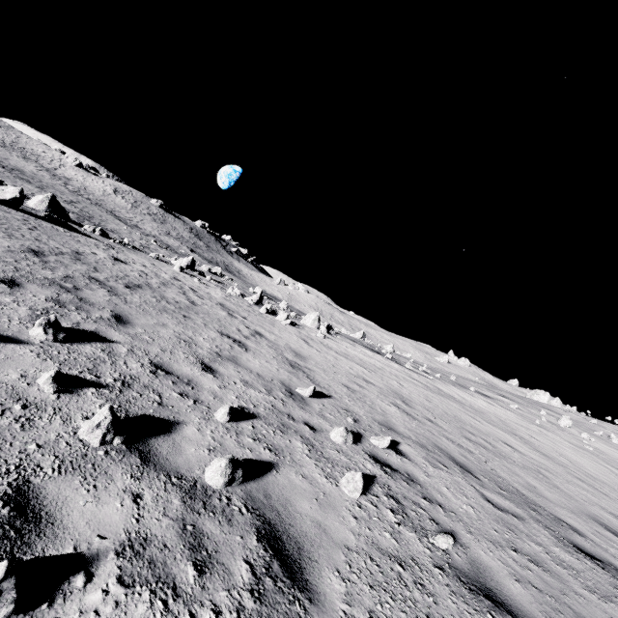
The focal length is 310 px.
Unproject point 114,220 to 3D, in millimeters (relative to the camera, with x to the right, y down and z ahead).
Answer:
(-26899, -12215, 42719)

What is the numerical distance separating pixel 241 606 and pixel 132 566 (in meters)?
0.80

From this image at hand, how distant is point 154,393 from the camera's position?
4.36 meters

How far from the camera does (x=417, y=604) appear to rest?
2.83m

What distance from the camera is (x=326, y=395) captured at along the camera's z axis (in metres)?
7.85

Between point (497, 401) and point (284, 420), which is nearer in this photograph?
point (284, 420)

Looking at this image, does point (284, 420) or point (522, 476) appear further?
point (522, 476)

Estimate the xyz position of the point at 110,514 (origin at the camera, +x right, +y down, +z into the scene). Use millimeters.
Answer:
(-1521, 1573, 2369)

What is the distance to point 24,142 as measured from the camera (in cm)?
7188

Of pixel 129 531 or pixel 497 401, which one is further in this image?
pixel 497 401

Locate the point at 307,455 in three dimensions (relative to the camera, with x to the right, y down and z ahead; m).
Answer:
(-0.02, 2.15, 4.55)

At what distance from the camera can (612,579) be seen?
16.5 ft

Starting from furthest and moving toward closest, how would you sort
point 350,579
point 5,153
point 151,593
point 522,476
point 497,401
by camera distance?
point 5,153, point 497,401, point 522,476, point 350,579, point 151,593

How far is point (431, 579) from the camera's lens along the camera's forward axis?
3207 mm

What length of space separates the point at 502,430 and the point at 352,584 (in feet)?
43.2

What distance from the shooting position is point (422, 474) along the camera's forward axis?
18.7 feet

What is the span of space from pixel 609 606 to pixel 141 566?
241 inches

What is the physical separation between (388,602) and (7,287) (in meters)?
7.56

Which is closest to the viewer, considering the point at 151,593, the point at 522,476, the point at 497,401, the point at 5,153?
the point at 151,593

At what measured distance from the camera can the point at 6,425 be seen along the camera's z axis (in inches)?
108

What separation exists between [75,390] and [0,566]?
2320mm

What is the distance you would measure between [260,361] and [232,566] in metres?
5.87

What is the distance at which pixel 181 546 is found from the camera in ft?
7.78
